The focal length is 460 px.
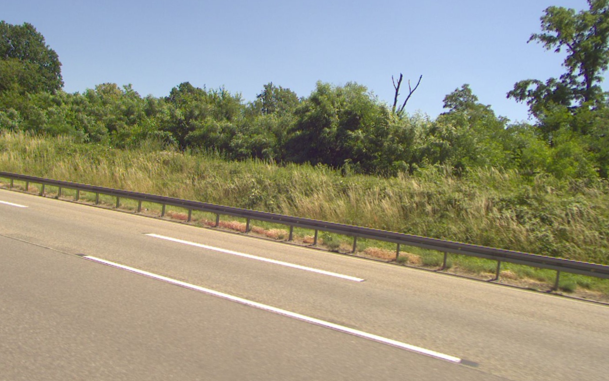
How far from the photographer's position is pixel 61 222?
12.2 metres

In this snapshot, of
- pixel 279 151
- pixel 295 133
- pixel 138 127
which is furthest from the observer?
pixel 138 127

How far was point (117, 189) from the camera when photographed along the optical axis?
21.5m

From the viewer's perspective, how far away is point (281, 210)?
17.9 metres

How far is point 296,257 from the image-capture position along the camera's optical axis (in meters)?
11.5

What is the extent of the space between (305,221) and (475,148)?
10.00 metres

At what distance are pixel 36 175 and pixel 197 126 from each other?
36.6 ft

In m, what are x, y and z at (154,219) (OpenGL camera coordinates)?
(-5.85, -1.08, -17.37)

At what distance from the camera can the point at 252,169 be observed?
20.9 meters

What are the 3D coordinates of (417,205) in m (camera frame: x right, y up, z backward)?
(3.95, -0.51, -16.56)

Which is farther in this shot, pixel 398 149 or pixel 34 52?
pixel 34 52

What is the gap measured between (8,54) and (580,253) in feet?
253

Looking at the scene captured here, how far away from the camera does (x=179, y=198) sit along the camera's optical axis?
66.1 feet

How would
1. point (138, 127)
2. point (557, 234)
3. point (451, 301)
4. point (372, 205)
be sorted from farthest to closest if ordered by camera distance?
point (138, 127) > point (372, 205) > point (557, 234) > point (451, 301)

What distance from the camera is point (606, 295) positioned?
11.9 metres

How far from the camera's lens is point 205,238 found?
1308 cm

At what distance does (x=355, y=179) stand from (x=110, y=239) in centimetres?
1111

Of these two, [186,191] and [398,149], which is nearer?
[186,191]

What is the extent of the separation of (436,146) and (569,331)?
1514 cm

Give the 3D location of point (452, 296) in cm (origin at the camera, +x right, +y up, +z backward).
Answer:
(289, -200, -930)

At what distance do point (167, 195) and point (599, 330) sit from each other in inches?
665

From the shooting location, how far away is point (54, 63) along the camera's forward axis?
71.7 m

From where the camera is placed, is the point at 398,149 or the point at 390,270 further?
the point at 398,149
